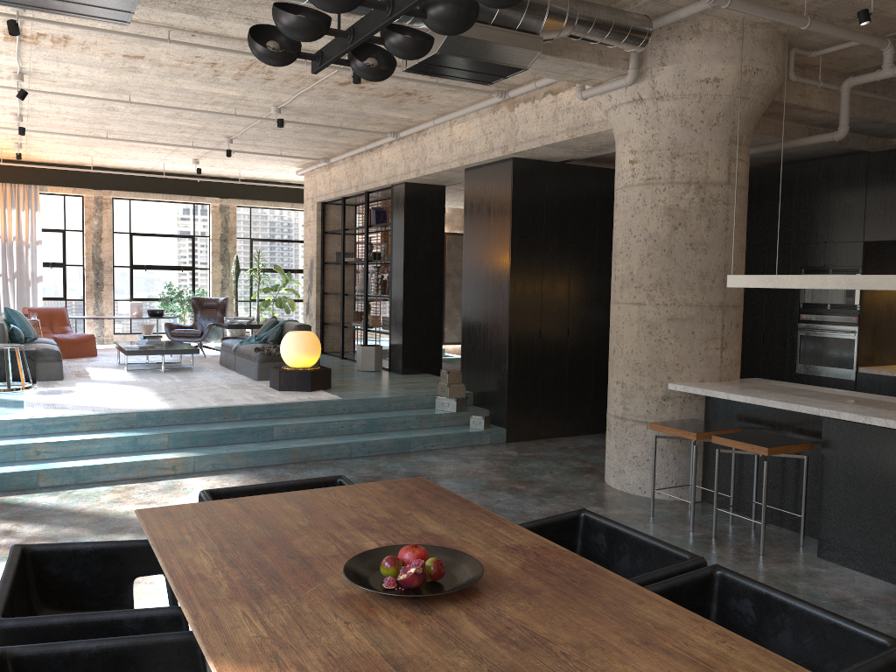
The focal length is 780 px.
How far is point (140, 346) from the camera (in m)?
10.24
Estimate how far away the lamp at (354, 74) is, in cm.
681.9
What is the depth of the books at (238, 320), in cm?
1162.6
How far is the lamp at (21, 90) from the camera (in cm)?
760.2
